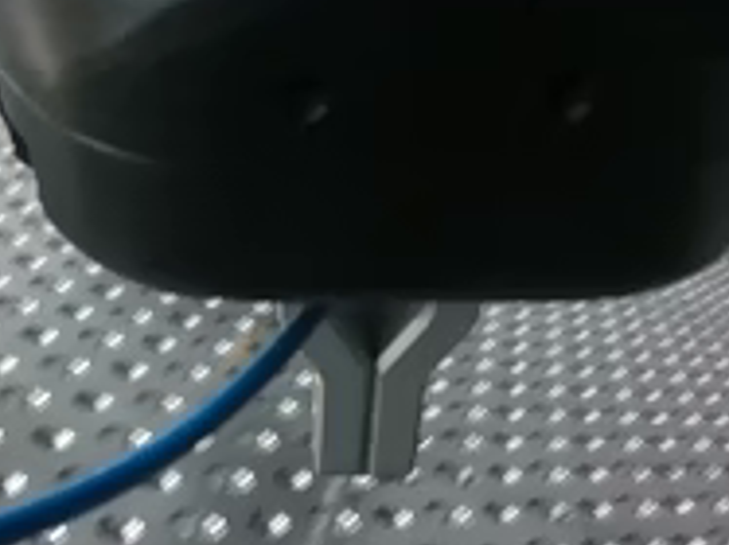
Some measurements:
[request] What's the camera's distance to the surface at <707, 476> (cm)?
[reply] Around 30.0 centimeters.
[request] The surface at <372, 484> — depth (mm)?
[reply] Around 224 millimeters.
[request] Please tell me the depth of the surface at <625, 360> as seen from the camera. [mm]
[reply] Around 377 millimeters.
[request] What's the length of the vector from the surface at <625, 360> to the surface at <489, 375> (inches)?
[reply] Around 3.2 inches.
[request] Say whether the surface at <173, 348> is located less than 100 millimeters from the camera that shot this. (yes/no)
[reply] No.
